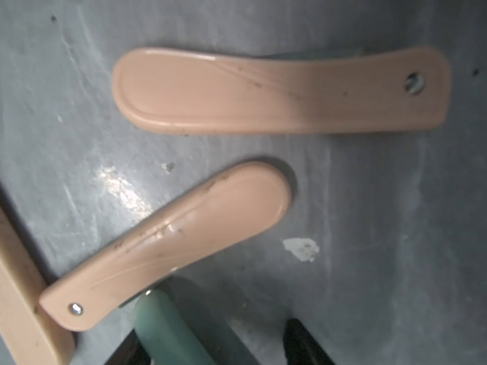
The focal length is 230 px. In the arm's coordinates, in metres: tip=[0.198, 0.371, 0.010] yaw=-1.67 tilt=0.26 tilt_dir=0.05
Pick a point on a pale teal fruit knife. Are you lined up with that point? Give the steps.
Pale teal fruit knife: at (174, 344)
Going straight down, the gripper lands at: (212, 333)
Gap right in the picture ≈ -0.013 m
Gap up in the picture ≈ 0.009 m (measured parallel to the ground, though from here the point appears below the landing spot)
Picture right, in the arm's axes = (cos(yaw), sin(yaw)) = (cos(-1.67), sin(-1.67)) = (-0.099, -0.995)
Picture up, in the arm's axes = (-sin(yaw), cos(yaw)) = (0.995, -0.099)
Move = gap right × picture right + gap up × picture up = -0.013 × (-0.099, -0.995) + 0.009 × (0.995, -0.099) = (0.010, 0.012) m
New position = tip + move = (0.198, 0.371) + (0.010, 0.012) = (0.208, 0.383) m
Length of the move = √(0.010² + 0.012²) = 0.016 m
Lined up (within 0.02 m)? 0.016 < 0.02, so yes
